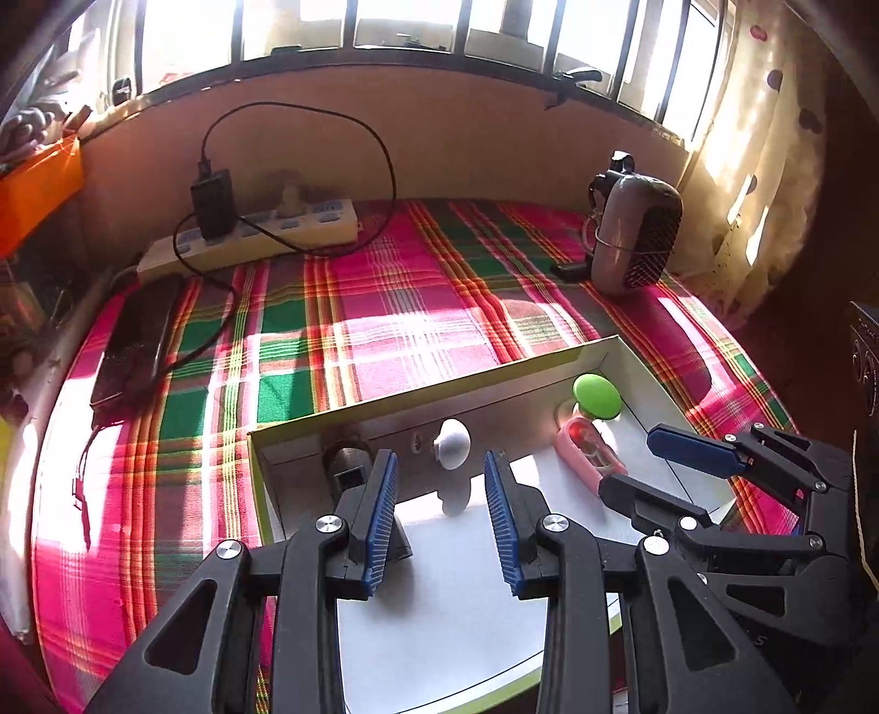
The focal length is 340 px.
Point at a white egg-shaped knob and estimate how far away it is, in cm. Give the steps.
Pixel: (453, 442)
Endpoints: (442, 466), (462, 424)
Size in the image = √((462 − 442)² + (466 − 424)²) = 47 px
Physical size ≈ 2.4 cm
Depth = focal length × physical size ÷ size in the image = 340 × 2.4 ÷ 47 = 17.4 cm
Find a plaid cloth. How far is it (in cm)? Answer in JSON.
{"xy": [456, 291], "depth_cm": 29.2}
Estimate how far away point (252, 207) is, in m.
0.359
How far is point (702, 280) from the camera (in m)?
0.594
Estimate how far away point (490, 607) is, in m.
0.133
